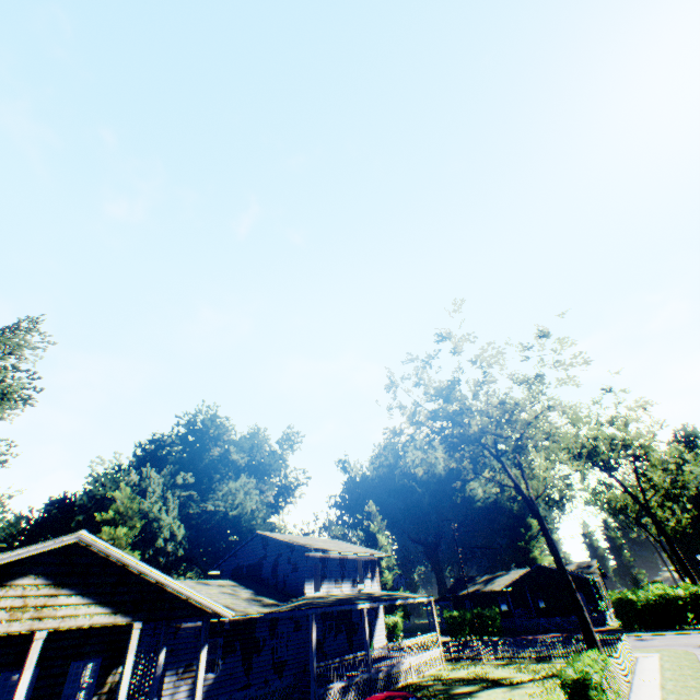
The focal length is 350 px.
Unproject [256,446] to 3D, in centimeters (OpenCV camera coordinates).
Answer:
(-1556, 1610, 5822)

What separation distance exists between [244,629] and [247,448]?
1275 inches

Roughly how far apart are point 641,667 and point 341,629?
18746 mm

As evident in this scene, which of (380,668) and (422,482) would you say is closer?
(380,668)

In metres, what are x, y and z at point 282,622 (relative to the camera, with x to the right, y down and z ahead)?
(-4.41, 17.91, 22.97)

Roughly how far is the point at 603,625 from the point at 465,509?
104ft

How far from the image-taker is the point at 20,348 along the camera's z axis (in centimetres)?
3666

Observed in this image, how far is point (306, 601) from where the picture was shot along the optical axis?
72.5 feet

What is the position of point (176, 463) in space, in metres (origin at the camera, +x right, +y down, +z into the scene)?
(-23.33, 15.23, 47.09)

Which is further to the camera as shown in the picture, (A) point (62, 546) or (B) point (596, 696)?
(B) point (596, 696)

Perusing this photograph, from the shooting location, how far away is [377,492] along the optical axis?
76375 millimetres

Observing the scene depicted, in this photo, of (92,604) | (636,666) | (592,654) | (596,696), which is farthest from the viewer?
(636,666)

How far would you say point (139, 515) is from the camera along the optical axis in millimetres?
36406

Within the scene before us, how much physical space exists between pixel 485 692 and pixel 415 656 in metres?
7.29

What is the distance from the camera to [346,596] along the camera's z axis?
2550 centimetres

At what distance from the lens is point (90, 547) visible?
10.6 metres

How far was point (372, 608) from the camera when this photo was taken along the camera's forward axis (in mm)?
30391

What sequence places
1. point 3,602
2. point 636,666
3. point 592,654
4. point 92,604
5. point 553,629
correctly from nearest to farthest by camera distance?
point 3,602
point 92,604
point 592,654
point 636,666
point 553,629

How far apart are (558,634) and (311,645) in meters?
33.6

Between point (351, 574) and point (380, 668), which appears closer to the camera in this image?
point (380, 668)

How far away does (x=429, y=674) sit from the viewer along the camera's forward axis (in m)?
24.6

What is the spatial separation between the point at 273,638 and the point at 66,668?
12.8m

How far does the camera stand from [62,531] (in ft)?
121
